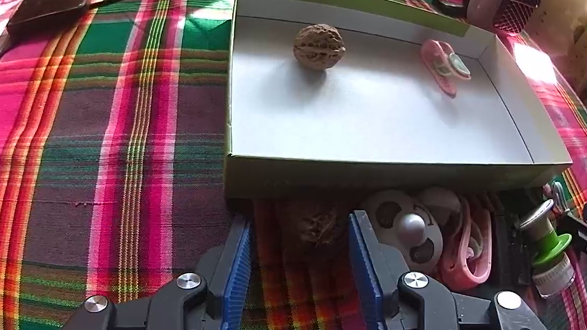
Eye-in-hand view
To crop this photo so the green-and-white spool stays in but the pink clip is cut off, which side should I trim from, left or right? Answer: Left.
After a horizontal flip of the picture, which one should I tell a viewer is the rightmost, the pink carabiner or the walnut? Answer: The walnut.
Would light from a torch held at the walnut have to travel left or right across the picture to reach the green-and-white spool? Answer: Right.
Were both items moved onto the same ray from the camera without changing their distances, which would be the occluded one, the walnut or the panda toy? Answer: The walnut.
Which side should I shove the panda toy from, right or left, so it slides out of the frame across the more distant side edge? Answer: Right.
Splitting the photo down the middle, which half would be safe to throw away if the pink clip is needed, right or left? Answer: Left.
